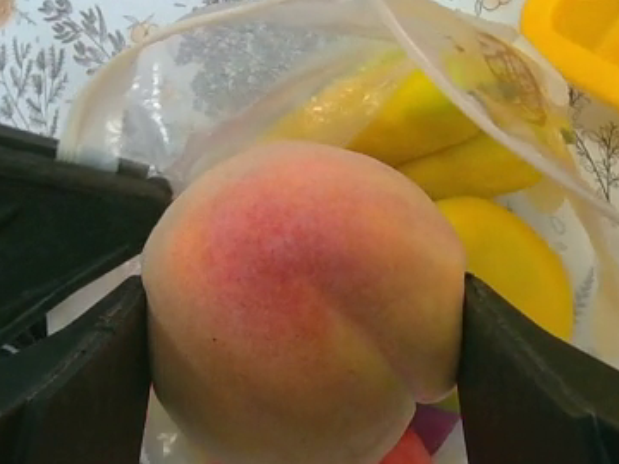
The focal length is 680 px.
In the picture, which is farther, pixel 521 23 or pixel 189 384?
pixel 521 23

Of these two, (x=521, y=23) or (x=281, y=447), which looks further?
(x=521, y=23)

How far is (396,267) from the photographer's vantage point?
0.389ft

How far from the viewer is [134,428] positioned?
4.76 inches

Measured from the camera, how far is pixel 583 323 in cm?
26.7

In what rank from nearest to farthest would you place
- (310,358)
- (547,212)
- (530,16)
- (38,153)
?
(310,358), (38,153), (530,16), (547,212)

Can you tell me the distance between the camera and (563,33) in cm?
24.1

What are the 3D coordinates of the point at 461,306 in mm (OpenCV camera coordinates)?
(29, 14, 129)

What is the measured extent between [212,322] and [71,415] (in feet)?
0.103

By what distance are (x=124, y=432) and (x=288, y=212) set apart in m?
0.046

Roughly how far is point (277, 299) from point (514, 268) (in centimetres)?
13.3

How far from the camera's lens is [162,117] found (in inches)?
6.05

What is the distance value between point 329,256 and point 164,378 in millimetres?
39

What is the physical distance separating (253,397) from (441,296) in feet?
0.125

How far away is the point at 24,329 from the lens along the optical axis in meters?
0.148

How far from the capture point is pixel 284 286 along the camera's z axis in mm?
116

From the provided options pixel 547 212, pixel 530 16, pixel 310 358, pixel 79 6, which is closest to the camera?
pixel 310 358

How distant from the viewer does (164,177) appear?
0.523 ft

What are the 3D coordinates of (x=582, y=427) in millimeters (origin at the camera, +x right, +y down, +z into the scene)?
(31, 22, 76)

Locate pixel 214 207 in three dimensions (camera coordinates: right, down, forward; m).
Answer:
(-0.017, -0.005, 0.123)

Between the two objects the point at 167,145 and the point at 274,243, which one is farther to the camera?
the point at 167,145

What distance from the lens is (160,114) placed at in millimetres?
153

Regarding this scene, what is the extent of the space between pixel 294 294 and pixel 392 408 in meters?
0.030
